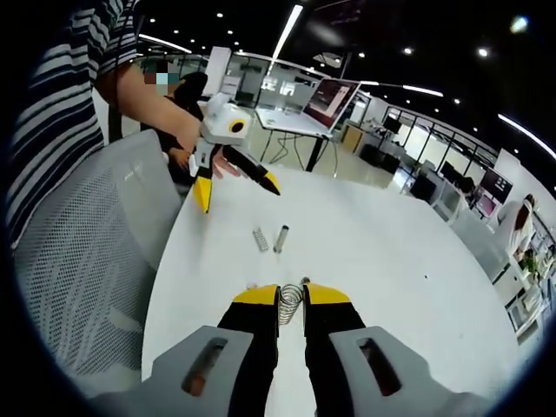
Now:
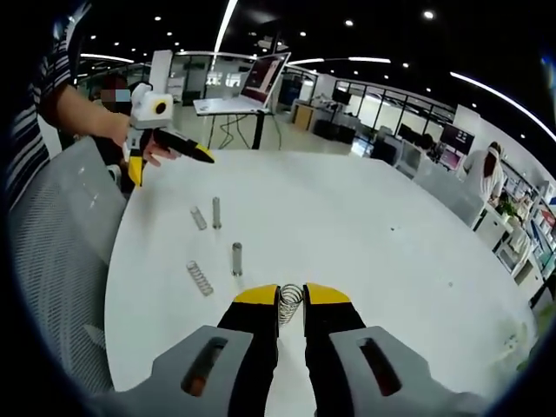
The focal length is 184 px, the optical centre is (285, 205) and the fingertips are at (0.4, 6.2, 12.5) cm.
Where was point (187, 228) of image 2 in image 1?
[248, 247]
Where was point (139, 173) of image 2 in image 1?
[207, 197]
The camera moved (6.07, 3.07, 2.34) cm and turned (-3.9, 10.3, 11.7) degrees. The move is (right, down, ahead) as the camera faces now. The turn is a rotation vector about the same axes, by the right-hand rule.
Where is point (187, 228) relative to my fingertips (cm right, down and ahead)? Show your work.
Match in image 1: (248, 247)
Lens distortion: too large to triangulate
Estimated depth ≈ 28.3 cm
Right of the camera ≈ -17.0 cm
Down from the camera ≈ 4.0 cm
Offset = (right, down, depth) − fingertips = (-17.0, 4.0, 28.3) − (0.4, 6.2, 12.5) = (-17.4, -2.2, 15.8) cm
Between the fingers? no
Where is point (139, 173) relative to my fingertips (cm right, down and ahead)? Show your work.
Match in image 1: (207, 197)
Lens distortion: too large to triangulate
Estimated depth ≈ 18.3 cm
Right of the camera ≈ -19.3 cm
Down from the camera ≈ -4.3 cm
Offset = (right, down, depth) − fingertips = (-19.3, -4.3, 18.3) − (0.4, 6.2, 12.5) = (-19.7, -10.5, 5.8) cm
Between the fingers? no
